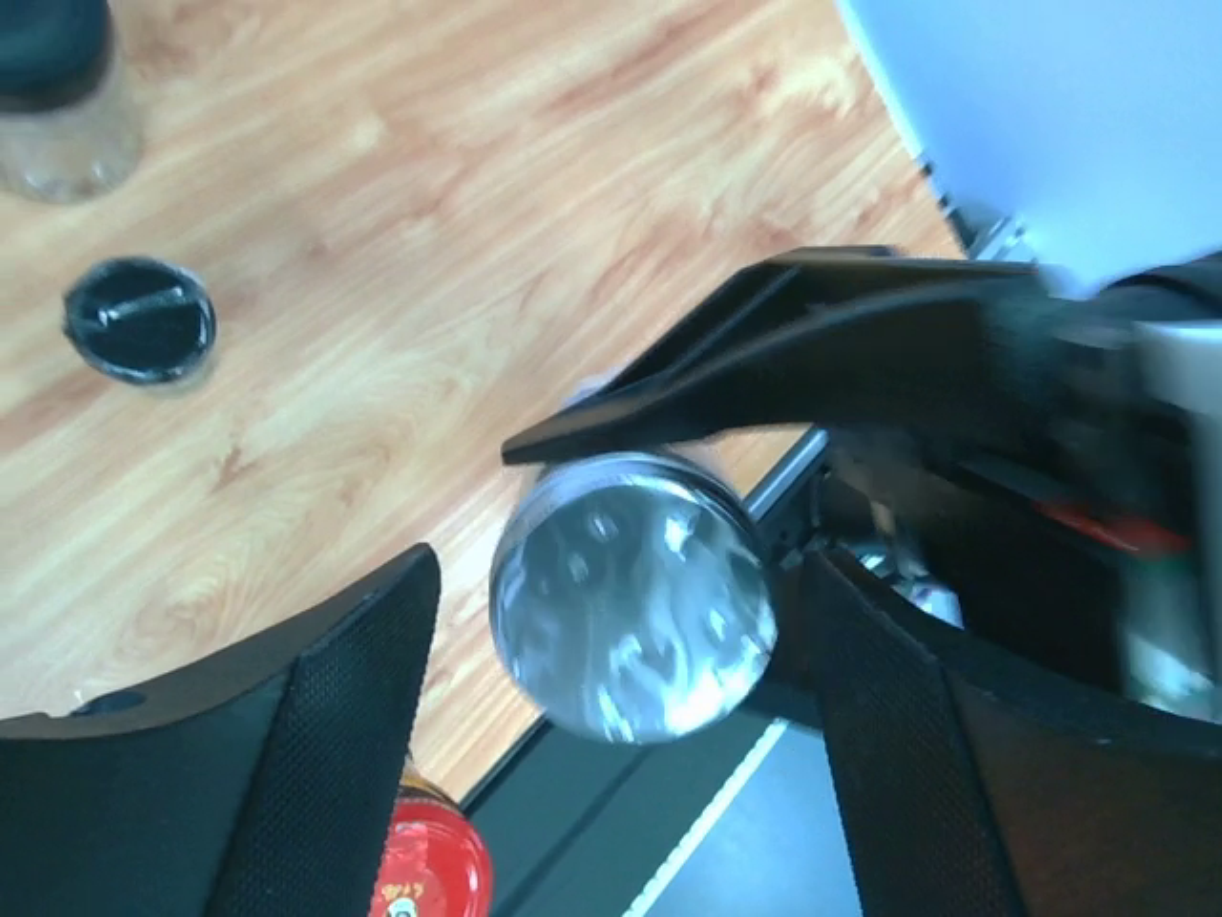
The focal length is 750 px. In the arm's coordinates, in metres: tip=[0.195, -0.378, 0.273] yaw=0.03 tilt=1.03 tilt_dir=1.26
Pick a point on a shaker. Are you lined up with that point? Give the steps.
Shaker: pixel (631, 602)
Going straight down, the gripper lands at: (618, 566)
Gap right in the picture: about 0.001 m
Gap up in the picture: about -0.007 m
Picture right, in the arm's axes = (cos(yaw), sin(yaw)) = (cos(0.03), sin(0.03)) = (1.000, 0.030)
Picture up, in the arm's axes = (-sin(yaw), cos(yaw)) = (-0.030, 1.000)
Move = gap right * picture right + gap up * picture up = 0.001 * (1.000, 0.030) + (-0.007) * (-0.030, 1.000) = (0.001, -0.007) m
New position = tip + move = (0.195, -0.378) + (0.001, -0.007) = (0.196, -0.385) m
Length of the move = sqrt(0.001^2 + (-0.007)^2) = 0.007 m
Lined up (within 0.02 m)? 0.007 < 0.02, so yes
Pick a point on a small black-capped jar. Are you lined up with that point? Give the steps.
Small black-capped jar: pixel (69, 119)
Going straight down, the gripper lands at: (618, 566)
Gap right in the picture: about -0.121 m
Gap up in the picture: about 0.143 m
Picture right, in the arm's axes = (cos(yaw), sin(yaw)) = (cos(0.03), sin(0.03)) = (1.000, 0.030)
Picture up, in the arm's axes = (-sin(yaw), cos(yaw)) = (-0.030, 1.000)
Move = gap right * picture right + gap up * picture up = -0.121 * (1.000, 0.030) + 0.143 * (-0.030, 1.000) = (-0.125, 0.139) m
New position = tip + move = (0.195, -0.378) + (-0.125, 0.139) = (0.070, -0.239) m
Length of the move = sqrt((-0.125)^2 + 0.139^2) = 0.187 m
Lined up (within 0.02 m)? 0.187 >= 0.02, so no
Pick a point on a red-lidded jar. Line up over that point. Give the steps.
Red-lidded jar: pixel (434, 874)
Going straight down, the gripper lands at: (618, 566)
Gap right in the picture: about -0.003 m
Gap up in the picture: about -0.109 m
Picture right, in the arm's axes = (cos(yaw), sin(yaw)) = (cos(0.03), sin(0.03)) = (1.000, 0.030)
Picture up, in the arm's axes = (-sin(yaw), cos(yaw)) = (-0.030, 1.000)
Move = gap right * picture right + gap up * picture up = -0.003 * (1.000, 0.030) + (-0.109) * (-0.030, 1.000) = (0.000, -0.109) m
New position = tip + move = (0.195, -0.378) + (0.000, -0.109) = (0.195, -0.487) m
Length of the move = sqrt(0.000^2 + (-0.109)^2) = 0.109 m
Already lined up (within 0.02 m)? 0.109 >= 0.02, so no
